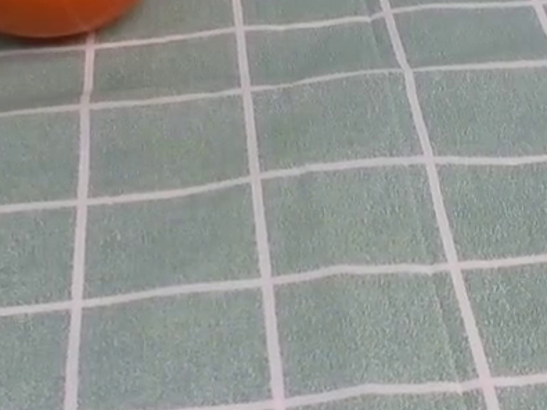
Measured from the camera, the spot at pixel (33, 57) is 40 centimetres away.
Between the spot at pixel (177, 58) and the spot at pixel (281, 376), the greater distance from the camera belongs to the spot at pixel (177, 58).
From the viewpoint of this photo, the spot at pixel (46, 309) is 31 centimetres away.
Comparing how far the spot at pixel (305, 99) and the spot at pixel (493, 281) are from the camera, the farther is the spot at pixel (305, 99).
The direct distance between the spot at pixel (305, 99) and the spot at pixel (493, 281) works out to 9 centimetres.
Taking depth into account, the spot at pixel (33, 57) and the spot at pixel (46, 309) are 11 centimetres apart.
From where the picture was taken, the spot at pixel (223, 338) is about 30 centimetres away.
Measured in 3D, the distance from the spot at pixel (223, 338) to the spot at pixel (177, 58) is 12 centimetres.
